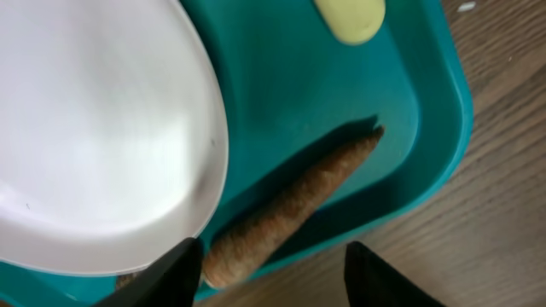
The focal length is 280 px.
Would the plate at 114,126 be too far for the gripper if its fingertips can move just 230mm?
A: No
B: Yes
Answer:
A
Based on the image, should the gripper go right or left to steer clear of the teal tray at 311,89?
A: left
B: right
Answer:
A
